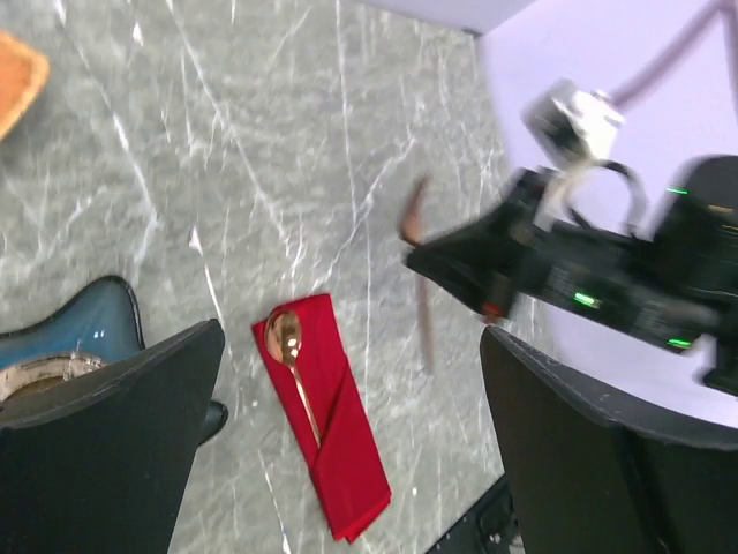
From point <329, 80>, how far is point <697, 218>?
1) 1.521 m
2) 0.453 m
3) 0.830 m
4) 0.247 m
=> 2
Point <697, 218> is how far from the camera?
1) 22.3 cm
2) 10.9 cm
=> 1
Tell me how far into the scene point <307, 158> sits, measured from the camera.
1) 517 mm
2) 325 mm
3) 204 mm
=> 1
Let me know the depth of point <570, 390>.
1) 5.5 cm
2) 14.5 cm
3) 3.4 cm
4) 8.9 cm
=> 4
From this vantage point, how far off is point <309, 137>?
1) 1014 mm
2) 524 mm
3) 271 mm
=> 2
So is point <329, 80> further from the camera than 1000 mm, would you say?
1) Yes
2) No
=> 2
